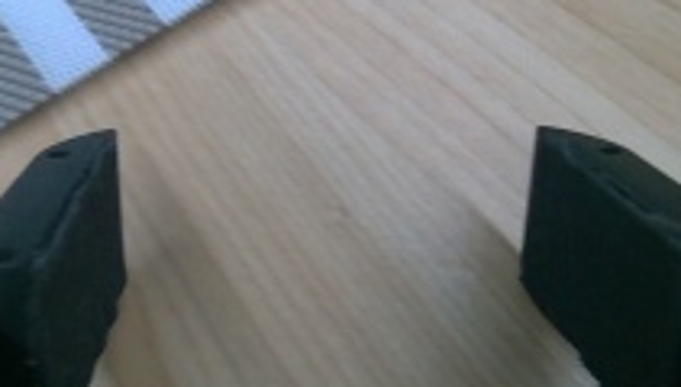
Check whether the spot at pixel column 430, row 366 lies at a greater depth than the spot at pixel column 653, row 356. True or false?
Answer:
True
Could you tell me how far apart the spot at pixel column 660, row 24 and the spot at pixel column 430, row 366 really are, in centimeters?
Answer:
8
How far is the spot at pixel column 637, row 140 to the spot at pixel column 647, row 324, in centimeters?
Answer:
6
